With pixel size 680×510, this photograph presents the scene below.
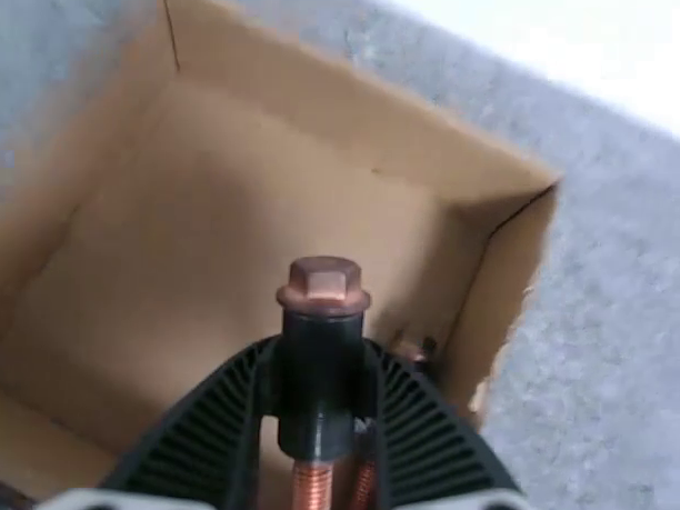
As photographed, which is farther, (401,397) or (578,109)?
(578,109)

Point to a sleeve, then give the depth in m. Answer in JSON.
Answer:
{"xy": [315, 407], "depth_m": 0.108}

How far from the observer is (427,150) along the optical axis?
0.586 ft

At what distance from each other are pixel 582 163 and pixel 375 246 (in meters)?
0.109

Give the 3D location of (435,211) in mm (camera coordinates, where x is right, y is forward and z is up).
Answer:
(40, 210, 18)

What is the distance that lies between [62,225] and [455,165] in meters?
0.140

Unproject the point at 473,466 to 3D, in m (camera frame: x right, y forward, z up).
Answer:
(0.022, 0.084, -0.035)

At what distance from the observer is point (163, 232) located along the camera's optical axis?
19.2cm

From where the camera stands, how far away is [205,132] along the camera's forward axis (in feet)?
0.678

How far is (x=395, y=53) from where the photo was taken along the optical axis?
0.770ft

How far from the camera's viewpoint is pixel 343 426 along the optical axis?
111mm

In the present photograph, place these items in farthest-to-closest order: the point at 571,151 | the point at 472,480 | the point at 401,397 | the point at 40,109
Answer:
the point at 571,151, the point at 40,109, the point at 401,397, the point at 472,480

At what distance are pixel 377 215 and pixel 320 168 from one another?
3.1cm

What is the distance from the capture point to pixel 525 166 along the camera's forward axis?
0.166 meters

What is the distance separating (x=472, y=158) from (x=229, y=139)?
99mm

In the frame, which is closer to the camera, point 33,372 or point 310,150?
point 33,372

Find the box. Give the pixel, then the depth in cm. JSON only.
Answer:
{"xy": [346, 123], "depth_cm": 18.7}

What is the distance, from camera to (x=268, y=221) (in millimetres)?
199

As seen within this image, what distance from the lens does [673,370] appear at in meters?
0.205
